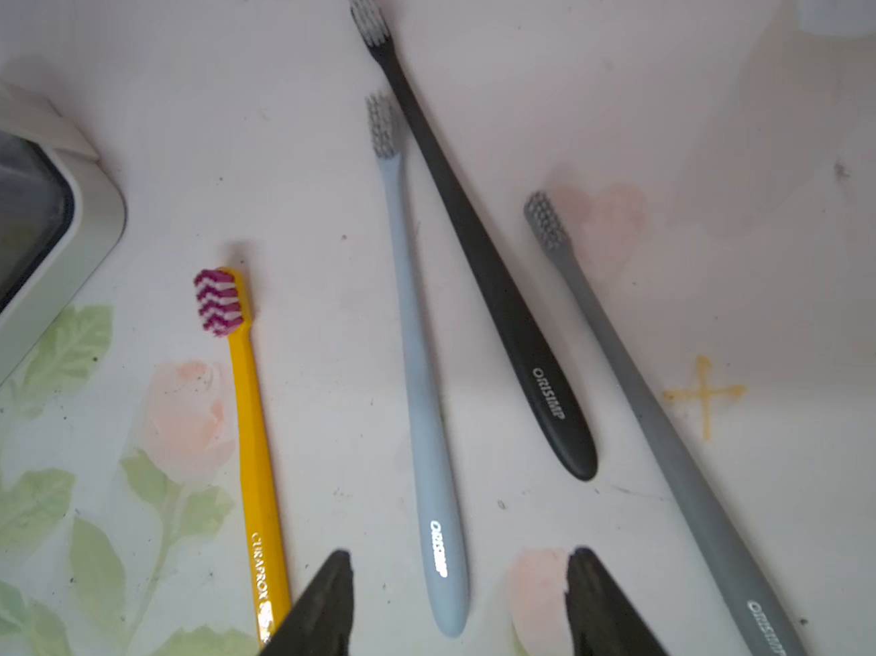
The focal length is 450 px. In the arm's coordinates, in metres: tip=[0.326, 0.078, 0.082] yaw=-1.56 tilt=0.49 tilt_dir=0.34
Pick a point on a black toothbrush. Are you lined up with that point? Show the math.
Black toothbrush: pixel (553, 403)
Where the gripper would land: (496, 456)
Gap right in the image ≈ 0.020 m
Gap up in the image ≈ 0.021 m
Image right, in the arm's axes = (cos(yaw), sin(yaw)) = (cos(-1.56), sin(-1.56)) = (0.011, -1.000)
Image up, in the arm's axes = (-sin(yaw), cos(yaw)) = (1.000, 0.011)
Move = gap right × image right + gap up × image up = 0.020 × (0.011, -1.000) + 0.021 × (1.000, 0.011) = (0.021, -0.020) m
New position = tip + move = (0.326, 0.078) + (0.021, -0.020) = (0.347, 0.058) m
Distance to move = √(0.021² + (-0.020)²) = 0.029 m
Lined up (within 0.02 m)? 0.029 ≥ 0.02, so no
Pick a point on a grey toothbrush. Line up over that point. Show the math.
Grey toothbrush: pixel (432, 470)
Where the gripper would land: (496, 456)
Gap right in the image ≈ -0.023 m
Gap up in the image ≈ -0.006 m
Image right, in the arm's axes = (cos(yaw), sin(yaw)) = (cos(-1.56), sin(-1.56)) = (0.011, -1.000)
Image up, in the arm's axes = (-sin(yaw), cos(yaw)) = (1.000, 0.011)
Move = gap right × image right + gap up × image up = -0.023 × (0.011, -1.000) + (-0.006) × (1.000, 0.011) = (-0.006, 0.023) m
New position = tip + move = (0.326, 0.078) + (-0.006, 0.023) = (0.320, 0.101) m
Distance to move = √((-0.006)² + 0.023²) = 0.024 m
Lined up before the move (within 0.02 m)? 0.024 ≥ 0.02, so no
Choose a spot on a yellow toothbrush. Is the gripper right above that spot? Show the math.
Yellow toothbrush: pixel (218, 283)
Where the gripper would land: (496, 456)
Gap right in the image ≈ -0.101 m
Gap up in the image ≈ 0.059 m
Image right, in the arm's axes = (cos(yaw), sin(yaw)) = (cos(-1.56), sin(-1.56)) = (0.011, -1.000)
Image up, in the arm's axes = (-sin(yaw), cos(yaw)) = (1.000, 0.011)
Move = gap right × image right + gap up × image up = -0.101 × (0.011, -1.000) + 0.059 × (1.000, 0.011) = (0.058, 0.102) m
New position = tip + move = (0.326, 0.078) + (0.058, 0.102) = (0.384, 0.180) m
Distance to move = √(0.058² + 0.102²) = 0.117 m
Lined up (within 0.02 m)? 0.117 ≥ 0.02, so no
